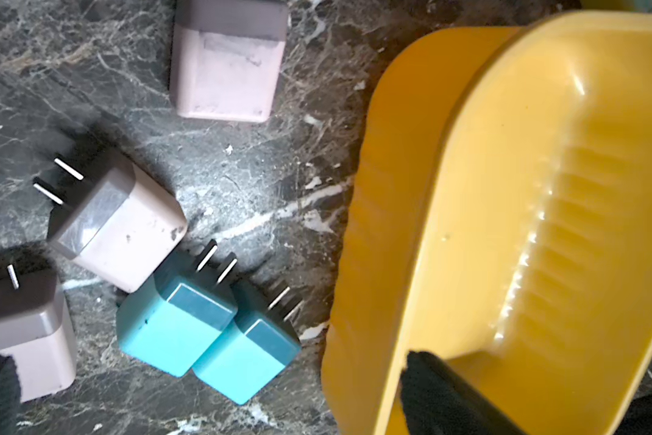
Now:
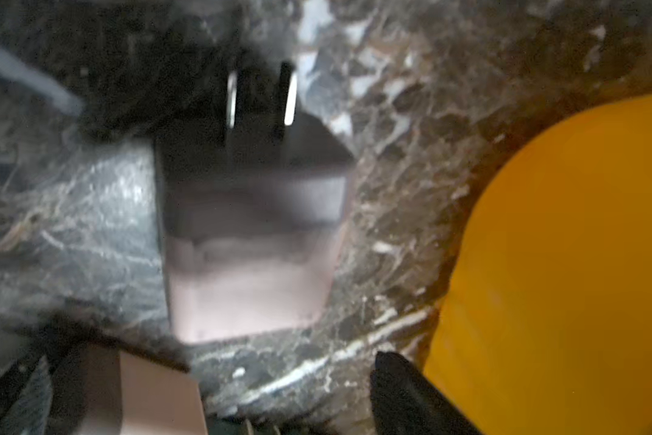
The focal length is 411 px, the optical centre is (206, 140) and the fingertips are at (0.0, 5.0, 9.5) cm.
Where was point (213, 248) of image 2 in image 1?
[210, 37]
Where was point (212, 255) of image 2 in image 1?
[208, 43]
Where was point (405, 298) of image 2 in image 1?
[326, 169]
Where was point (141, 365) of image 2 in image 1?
[145, 173]
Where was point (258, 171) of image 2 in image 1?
out of view
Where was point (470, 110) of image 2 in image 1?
[361, 25]
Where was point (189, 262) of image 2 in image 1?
[195, 45]
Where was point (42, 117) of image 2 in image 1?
out of view
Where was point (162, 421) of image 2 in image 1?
[159, 197]
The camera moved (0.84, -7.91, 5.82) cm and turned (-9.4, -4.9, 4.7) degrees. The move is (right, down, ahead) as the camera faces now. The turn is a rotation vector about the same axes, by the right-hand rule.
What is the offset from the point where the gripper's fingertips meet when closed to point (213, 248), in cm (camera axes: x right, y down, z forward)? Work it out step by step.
Match in image 1: (210, 37)
Lens distortion: small
Corrected for the turn = (210, 37) rotated by (9.4, 4.9, -4.7) degrees = (235, -40)
Disparity in y = -40 − 248 = -288 px
Pixels from centre = -40 − 140 = -180 px
Depth = (focal length × move down − pixels from centre × move ahead) / disparity = (411 × (-7.91) − (-180) × 5.82) / (-288) = (-3251.01 − (-1047.6)) / (-288) = -2203.41 / (-288) = 7.7 cm
Right of the camera = (x − centre x) × depth / focal length = (213 − 206) × 7.7 / 411 = 0.1 cm
Down from the camera = (y − centre y) × depth / focal length = (248 − 140) × 7.7 / 411 = 2.0 cm
Offset = (right, down, depth) − fingertips = (0.1, 2.0, 7.7) − (0.0, 5.0, 9.5) = (0.1, -3.0, -1.8) cm
If I closed now, would that point be between the fingertips? no
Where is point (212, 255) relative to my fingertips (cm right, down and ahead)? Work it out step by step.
Match in image 1: (208, 43)
Lens distortion: small
Corrected for the turn = (208, 43) rotated by (9.4, 4.9, -4.7) degrees = (233, -33)
Disparity in y = -33 − 255 = -288 px
Pixels from centre = -33 − 140 = -173 px
Depth = (focal length × move down − pixels from centre × move ahead) / disparity = (411 × (-7.91) − (-173) × 5.82) / (-288) = (-3251.01 − (-1006.86)) / (-288) = -2244.15 / (-288) = 7.8 cm
Right of the camera ≈ 0.1 cm
Down from the camera ≈ 2.0 cm
Offset = (right, down, depth) − fingertips = (0.1, 2.0, 7.8) − (0.0, 5.0, 9.5) = (0.1, -3.0, -1.7) cm
If I closed now, would that point be between the fingertips? no
